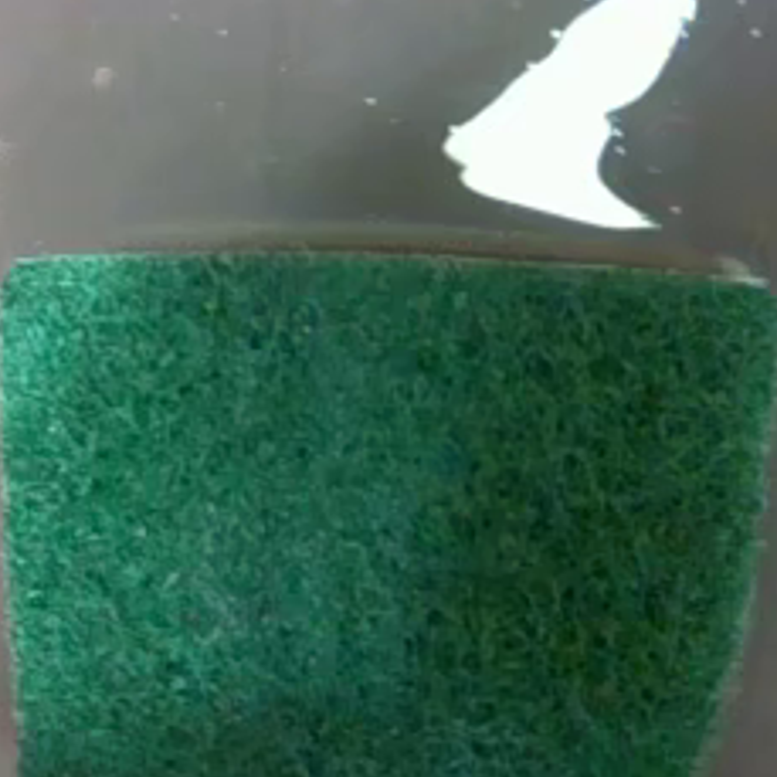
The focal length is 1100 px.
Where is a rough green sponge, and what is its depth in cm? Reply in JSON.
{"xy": [388, 466], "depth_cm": 7.6}
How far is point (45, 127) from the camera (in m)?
0.105
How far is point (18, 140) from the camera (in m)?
0.106
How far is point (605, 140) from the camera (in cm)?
9.9
